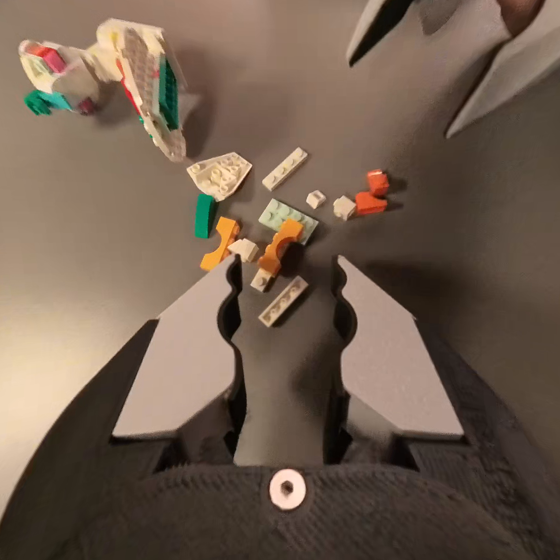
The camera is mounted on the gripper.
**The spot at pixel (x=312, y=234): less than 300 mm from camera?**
Yes.

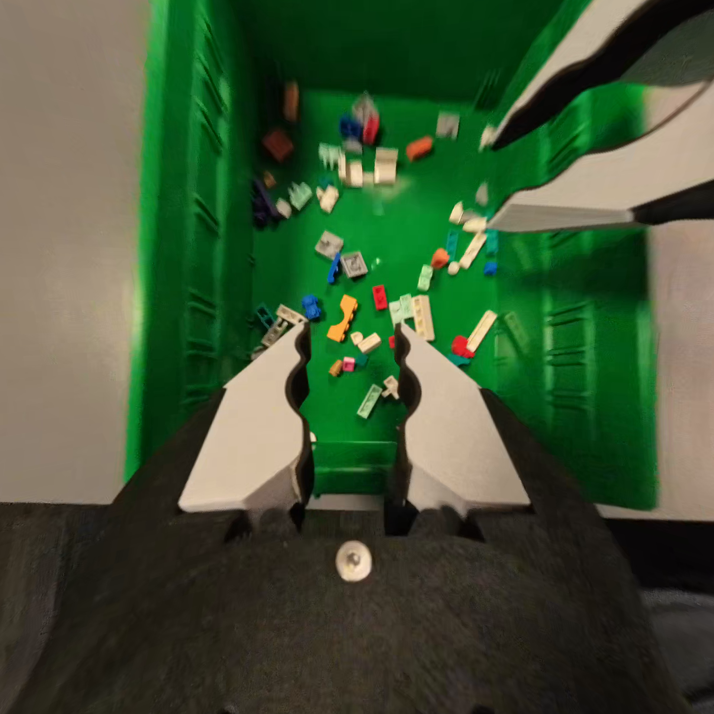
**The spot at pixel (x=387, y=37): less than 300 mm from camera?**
Yes.

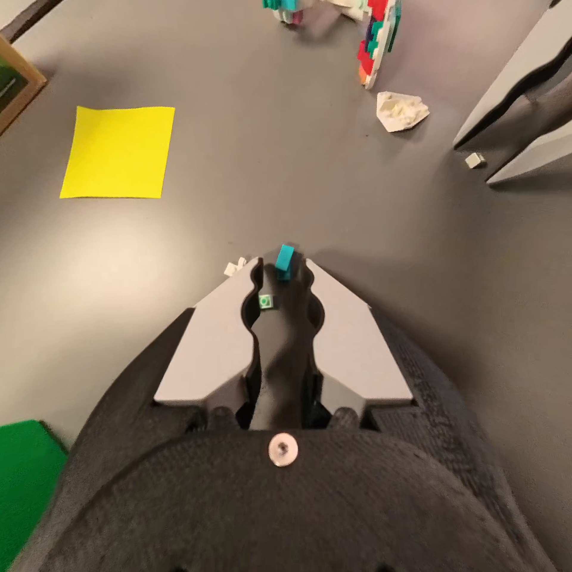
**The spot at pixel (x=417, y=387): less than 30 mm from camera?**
No.

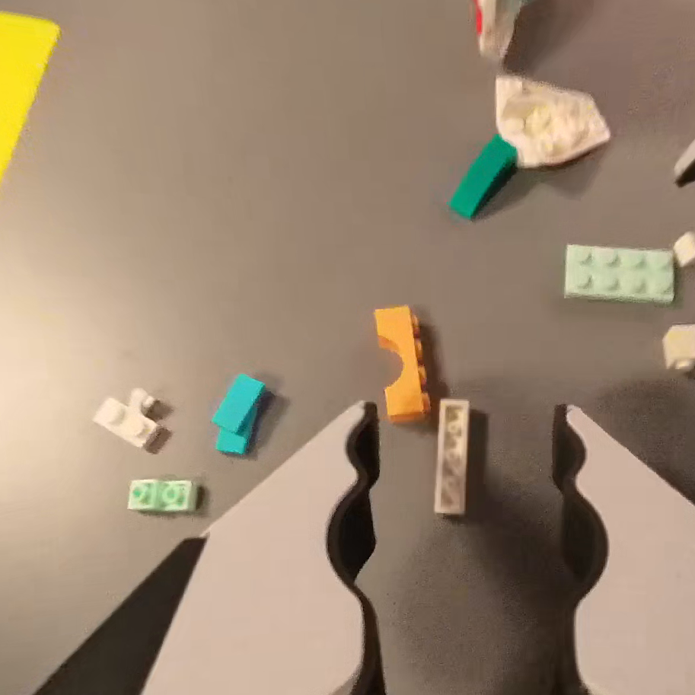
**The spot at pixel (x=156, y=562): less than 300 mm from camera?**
Yes.

